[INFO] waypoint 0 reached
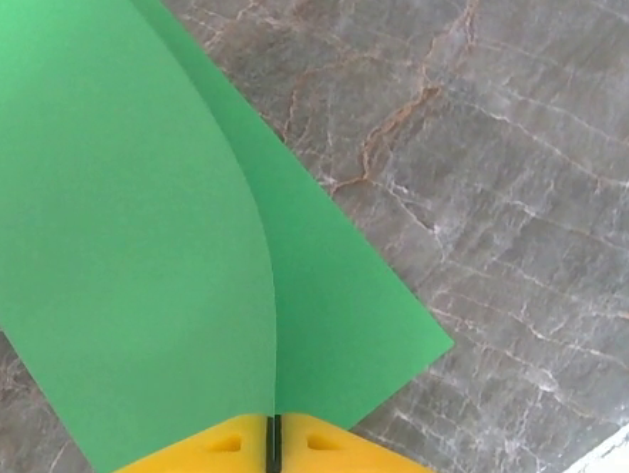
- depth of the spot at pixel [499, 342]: 14.5 cm
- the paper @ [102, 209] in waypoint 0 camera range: 14.9 cm
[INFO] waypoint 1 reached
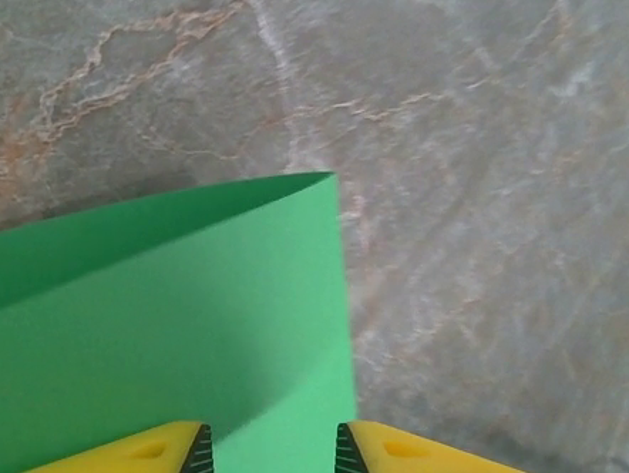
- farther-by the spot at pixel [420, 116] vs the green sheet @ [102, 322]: 8.8 cm
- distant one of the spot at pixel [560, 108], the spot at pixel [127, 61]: The spot at pixel [560, 108]
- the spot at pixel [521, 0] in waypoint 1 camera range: 19.1 cm
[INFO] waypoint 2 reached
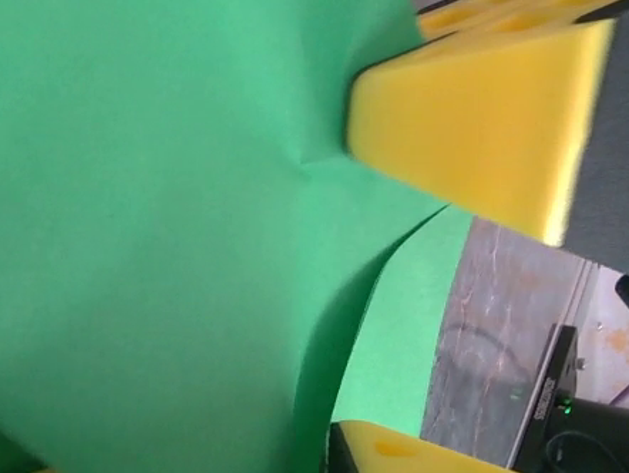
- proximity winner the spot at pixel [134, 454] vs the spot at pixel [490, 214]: The spot at pixel [134, 454]
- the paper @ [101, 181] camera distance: 6.9 cm
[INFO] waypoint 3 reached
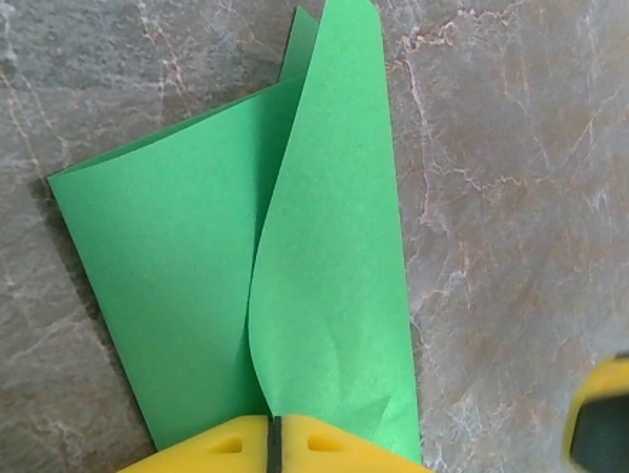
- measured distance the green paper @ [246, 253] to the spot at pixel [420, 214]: 6.4 cm
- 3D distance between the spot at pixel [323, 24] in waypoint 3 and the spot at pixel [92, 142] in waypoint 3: 4.2 cm
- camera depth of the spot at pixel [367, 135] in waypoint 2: 9.8 cm
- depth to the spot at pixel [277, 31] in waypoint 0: 16.0 cm
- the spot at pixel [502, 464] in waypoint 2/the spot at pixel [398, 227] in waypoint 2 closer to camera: The spot at pixel [398, 227] in waypoint 2
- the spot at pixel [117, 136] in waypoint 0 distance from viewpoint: 15.1 cm
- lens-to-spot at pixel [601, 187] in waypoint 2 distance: 9.4 cm
